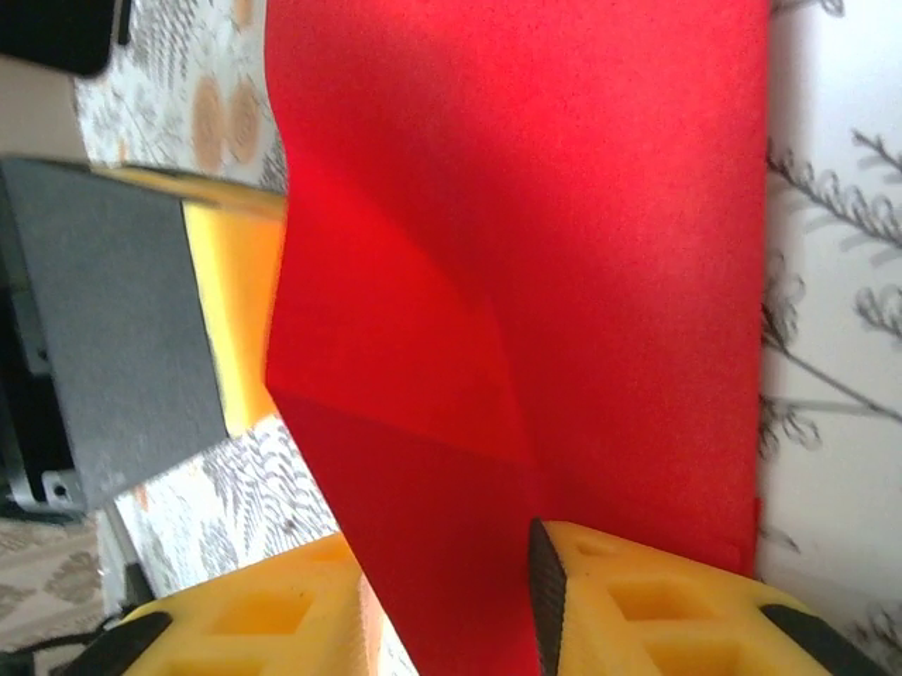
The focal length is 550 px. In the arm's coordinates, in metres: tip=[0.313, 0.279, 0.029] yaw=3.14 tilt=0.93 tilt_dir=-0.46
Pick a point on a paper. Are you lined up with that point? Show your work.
Paper: at (564, 211)
Spot straight below the gripper: (462, 547)
Gap right in the picture ≈ 0.015 m
Gap up in the picture ≈ 0.055 m
Picture right, in the arm's axes = (cos(yaw), sin(yaw)) = (cos(3.14), sin(3.14)) = (-1.000, 0.002)
Picture up, in the arm's axes = (-sin(yaw), cos(yaw)) = (-0.002, -1.000)
Move = gap right × picture right + gap up × picture up = 0.015 × (-1.000, 0.002) + 0.055 × (-0.002, -1.000) = (-0.015, -0.055) m
Goal = tip + move = (0.313, 0.279) + (-0.015, -0.055) = (0.298, 0.224) m
Length of the move = √((-0.015)² + (-0.055)²) = 0.057 m
Lined up (within 0.02 m)? 0.057 ≥ 0.02, so no
